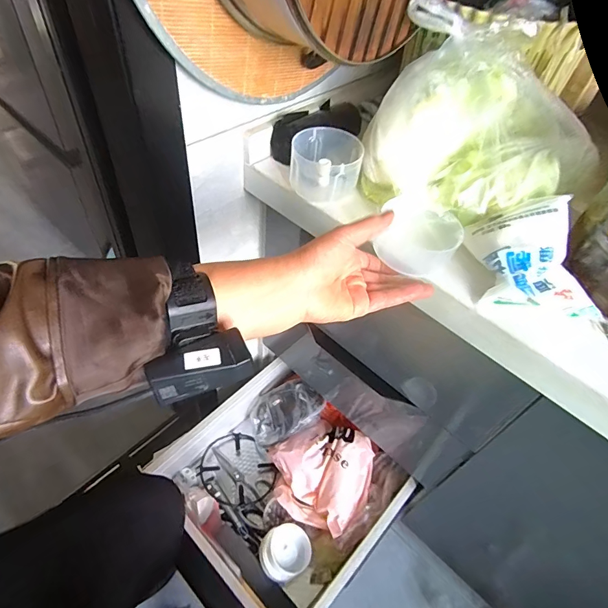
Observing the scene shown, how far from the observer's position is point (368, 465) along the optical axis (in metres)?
0.830

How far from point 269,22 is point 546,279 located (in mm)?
386

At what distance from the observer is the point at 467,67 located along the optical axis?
437mm

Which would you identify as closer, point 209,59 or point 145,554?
point 209,59

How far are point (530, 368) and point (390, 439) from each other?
0.514m

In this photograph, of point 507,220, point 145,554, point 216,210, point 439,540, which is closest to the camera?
point 507,220

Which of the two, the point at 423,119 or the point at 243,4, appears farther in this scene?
the point at 423,119

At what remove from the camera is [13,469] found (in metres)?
0.962

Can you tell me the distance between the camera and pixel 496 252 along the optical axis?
0.412 meters

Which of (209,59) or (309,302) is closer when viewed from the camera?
(309,302)

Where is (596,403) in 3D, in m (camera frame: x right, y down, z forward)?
(0.271, 0.092, 0.390)

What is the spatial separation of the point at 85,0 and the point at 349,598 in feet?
3.582

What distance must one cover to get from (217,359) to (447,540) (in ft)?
3.311

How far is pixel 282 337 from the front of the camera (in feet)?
3.252

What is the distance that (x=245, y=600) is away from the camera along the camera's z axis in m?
0.662

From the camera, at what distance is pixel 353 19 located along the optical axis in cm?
38.4

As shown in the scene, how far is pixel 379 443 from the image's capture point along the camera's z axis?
0.871 m

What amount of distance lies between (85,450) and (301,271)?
0.941m

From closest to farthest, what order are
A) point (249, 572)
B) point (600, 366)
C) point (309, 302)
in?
point (309, 302) → point (600, 366) → point (249, 572)

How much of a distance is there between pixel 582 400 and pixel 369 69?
21.80 inches

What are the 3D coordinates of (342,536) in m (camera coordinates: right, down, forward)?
(0.069, 0.421, 0.758)

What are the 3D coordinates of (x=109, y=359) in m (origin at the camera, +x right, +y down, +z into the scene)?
(-0.122, 0.035, 0.256)

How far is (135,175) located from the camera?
1.606ft
